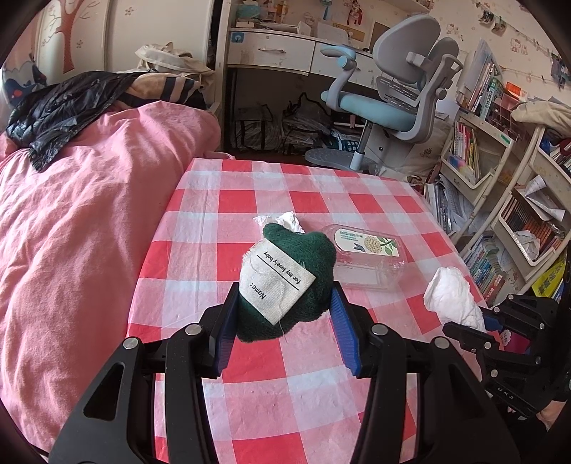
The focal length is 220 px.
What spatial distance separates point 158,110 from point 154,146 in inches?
6.15

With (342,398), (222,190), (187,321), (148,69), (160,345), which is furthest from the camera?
(148,69)

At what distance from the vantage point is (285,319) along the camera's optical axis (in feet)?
0.332

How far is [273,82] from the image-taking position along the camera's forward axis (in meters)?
1.302

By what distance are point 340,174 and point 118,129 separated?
0.502 m

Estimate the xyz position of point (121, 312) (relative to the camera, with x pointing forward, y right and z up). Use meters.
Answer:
(0.167, -0.164, -0.081)

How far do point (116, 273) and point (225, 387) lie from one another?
0.535 ft

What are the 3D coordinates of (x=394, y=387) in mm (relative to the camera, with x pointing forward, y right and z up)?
(47, 33, -46)

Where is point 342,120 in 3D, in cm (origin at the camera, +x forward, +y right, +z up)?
(144.1, 43.3, 82.4)

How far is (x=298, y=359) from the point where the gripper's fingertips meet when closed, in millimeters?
97

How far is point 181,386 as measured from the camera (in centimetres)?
4.8

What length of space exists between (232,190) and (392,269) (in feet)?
0.845

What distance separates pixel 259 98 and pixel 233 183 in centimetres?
135.7

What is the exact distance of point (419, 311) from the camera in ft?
0.759

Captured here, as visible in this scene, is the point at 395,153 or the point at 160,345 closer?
the point at 160,345

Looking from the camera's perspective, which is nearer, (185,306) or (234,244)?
(185,306)

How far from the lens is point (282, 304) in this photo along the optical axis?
10.0 centimetres

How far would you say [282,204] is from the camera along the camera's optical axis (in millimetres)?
335

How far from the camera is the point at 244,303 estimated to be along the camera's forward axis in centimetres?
10.4

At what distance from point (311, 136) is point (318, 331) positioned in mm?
1387

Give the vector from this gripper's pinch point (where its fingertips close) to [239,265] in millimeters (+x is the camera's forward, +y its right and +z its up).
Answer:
(114, -50, -3)

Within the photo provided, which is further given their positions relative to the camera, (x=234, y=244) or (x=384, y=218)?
(x=384, y=218)

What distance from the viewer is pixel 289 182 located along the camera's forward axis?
1.253ft

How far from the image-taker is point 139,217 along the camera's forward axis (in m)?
0.243

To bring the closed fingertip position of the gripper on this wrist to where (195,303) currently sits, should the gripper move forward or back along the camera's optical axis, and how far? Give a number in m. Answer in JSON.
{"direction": "forward", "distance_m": 0.070}

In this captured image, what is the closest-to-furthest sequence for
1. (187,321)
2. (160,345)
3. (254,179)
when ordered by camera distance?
(160,345)
(187,321)
(254,179)

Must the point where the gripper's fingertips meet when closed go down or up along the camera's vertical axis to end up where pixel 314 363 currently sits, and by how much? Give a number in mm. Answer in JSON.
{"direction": "down", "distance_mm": 88}
